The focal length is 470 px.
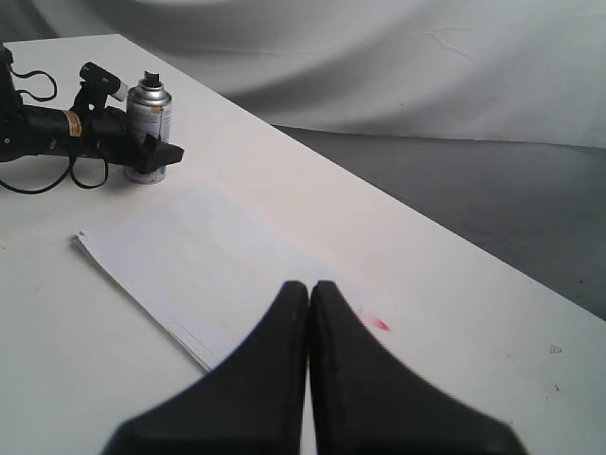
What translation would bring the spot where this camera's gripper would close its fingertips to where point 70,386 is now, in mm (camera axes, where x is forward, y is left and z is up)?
(311, 214, -129)

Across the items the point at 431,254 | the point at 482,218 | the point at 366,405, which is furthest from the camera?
the point at 482,218

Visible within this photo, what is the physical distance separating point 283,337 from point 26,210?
61.6 cm

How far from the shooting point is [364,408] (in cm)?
6.2

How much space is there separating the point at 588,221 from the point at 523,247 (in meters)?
0.145

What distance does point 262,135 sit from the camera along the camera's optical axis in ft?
3.023

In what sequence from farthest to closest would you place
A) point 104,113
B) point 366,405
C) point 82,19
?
1. point 82,19
2. point 104,113
3. point 366,405

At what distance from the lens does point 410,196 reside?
1.159m

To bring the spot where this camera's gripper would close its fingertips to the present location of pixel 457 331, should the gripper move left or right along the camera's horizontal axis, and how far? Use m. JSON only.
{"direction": "right", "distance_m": 0.203}

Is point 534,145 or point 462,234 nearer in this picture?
point 534,145

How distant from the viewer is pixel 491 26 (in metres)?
0.900

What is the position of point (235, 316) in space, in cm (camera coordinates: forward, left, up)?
(53.9, 7.7, -12.5)

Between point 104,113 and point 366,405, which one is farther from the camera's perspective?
point 104,113

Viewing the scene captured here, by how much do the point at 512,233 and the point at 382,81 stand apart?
44.9 centimetres

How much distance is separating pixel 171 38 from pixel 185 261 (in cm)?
97.4

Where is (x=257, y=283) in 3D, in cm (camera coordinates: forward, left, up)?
(58.9, 5.7, -9.6)

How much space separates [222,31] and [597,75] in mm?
867

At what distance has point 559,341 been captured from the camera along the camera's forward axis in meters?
0.651

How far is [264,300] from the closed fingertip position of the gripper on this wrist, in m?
0.460

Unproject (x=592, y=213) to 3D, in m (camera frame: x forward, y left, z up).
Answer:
(0.937, -0.577, -0.011)

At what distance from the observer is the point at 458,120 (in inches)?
39.78

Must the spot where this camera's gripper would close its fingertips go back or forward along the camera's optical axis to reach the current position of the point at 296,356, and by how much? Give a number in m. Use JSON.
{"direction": "back", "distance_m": 0.040}

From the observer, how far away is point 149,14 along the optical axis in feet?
4.461

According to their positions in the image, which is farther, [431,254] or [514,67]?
[514,67]

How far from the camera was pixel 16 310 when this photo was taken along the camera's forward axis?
48.0 centimetres

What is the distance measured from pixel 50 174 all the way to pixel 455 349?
59.6 cm

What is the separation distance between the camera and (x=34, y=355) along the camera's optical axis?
44.6 centimetres
